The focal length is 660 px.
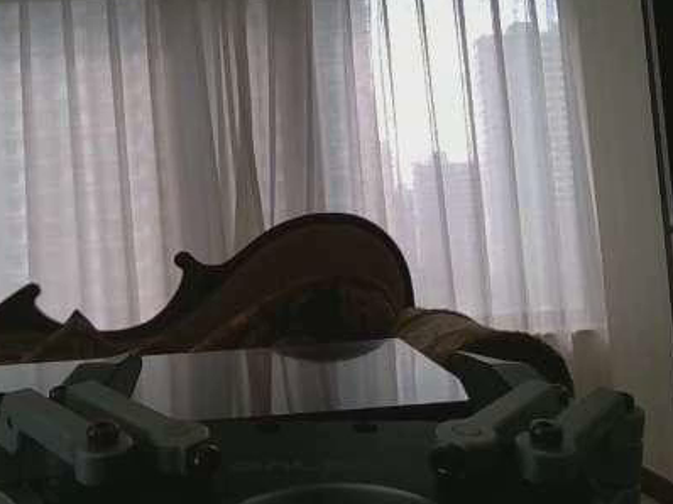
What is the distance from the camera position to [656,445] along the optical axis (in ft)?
7.854

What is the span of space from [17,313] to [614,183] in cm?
218.1

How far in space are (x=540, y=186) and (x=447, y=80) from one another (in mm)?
647

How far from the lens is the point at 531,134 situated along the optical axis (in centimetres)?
310.4

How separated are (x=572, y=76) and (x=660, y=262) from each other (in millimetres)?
1219

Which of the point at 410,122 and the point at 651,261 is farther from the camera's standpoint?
the point at 410,122

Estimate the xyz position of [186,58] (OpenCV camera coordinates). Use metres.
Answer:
(-0.673, -0.874, 2.883)

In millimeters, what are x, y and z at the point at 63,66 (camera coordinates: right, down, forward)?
(-1220, -829, 2804)

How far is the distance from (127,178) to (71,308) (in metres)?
0.624

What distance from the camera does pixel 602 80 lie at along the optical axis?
8.118 feet

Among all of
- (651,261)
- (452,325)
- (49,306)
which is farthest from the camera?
(49,306)

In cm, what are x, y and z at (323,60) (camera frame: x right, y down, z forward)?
(-5.9, -88.0, 298.6)

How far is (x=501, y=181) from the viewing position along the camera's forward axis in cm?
307.5

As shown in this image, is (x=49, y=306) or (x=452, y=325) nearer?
(x=452, y=325)

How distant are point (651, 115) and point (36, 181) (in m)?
2.416

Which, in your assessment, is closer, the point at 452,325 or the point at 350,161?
the point at 452,325

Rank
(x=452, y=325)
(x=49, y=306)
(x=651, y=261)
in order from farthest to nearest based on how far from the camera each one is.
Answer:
(x=49, y=306) → (x=651, y=261) → (x=452, y=325)

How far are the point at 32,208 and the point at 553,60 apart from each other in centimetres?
246.7

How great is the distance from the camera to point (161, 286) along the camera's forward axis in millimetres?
2875

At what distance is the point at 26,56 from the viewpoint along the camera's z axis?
2780mm

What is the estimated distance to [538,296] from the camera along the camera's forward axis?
311.5cm

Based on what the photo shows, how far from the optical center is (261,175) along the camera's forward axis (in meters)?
2.927

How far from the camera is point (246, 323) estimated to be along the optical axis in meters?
2.103
